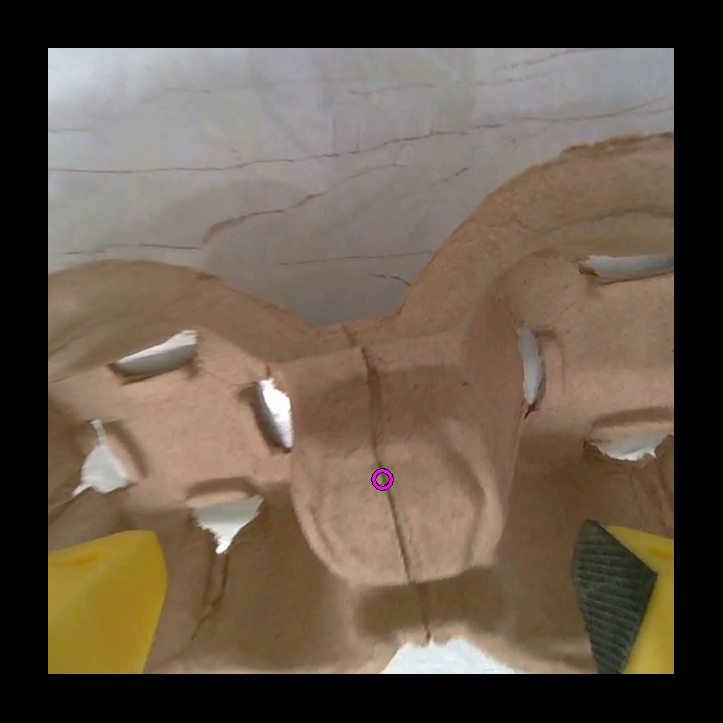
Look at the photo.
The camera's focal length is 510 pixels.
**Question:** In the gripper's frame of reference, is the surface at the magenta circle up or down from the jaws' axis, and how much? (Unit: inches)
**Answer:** 0.7 up

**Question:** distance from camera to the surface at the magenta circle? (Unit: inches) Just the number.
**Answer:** 3.3

